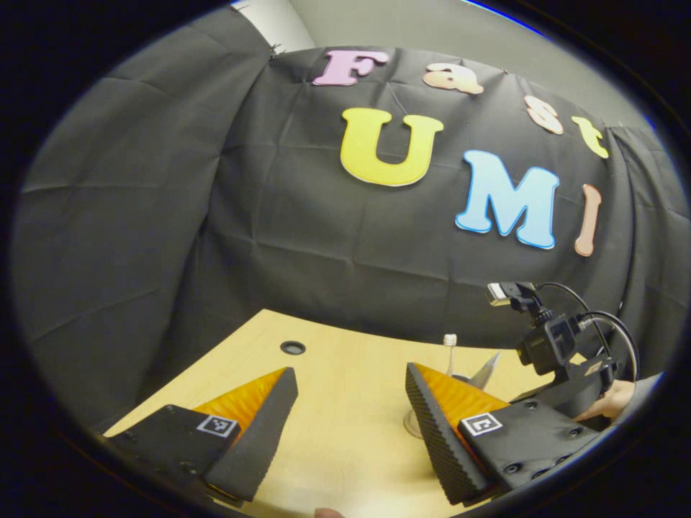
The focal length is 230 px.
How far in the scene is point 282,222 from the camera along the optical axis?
0.812 metres

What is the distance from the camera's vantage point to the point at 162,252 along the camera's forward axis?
679 mm

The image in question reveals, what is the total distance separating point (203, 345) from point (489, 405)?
1.266m

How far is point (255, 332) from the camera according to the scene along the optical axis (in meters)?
0.572

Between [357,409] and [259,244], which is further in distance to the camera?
[259,244]

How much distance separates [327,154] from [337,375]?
0.794 metres

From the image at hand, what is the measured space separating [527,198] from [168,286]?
1.479 metres

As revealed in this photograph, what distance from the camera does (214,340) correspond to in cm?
93.4

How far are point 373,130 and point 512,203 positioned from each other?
608 mm

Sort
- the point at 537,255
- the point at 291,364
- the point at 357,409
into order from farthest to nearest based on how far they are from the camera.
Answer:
the point at 537,255 → the point at 291,364 → the point at 357,409

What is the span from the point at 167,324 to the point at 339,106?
1244 mm

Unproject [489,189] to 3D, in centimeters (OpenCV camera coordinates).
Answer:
(52.6, -29.3, 68.9)

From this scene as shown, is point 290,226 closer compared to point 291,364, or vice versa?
point 291,364

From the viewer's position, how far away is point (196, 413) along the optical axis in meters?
0.060

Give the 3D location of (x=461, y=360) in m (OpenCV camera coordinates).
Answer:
(0.343, 0.339, 0.555)

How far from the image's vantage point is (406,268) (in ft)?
2.546

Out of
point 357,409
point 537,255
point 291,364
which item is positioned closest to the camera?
point 357,409

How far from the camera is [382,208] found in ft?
2.502

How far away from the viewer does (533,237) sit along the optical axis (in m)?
0.667

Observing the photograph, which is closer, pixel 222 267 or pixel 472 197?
pixel 472 197

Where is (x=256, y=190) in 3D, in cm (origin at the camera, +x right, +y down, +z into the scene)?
(-34.4, -30.4, 81.0)

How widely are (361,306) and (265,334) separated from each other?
369mm

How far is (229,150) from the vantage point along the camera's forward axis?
0.801 meters
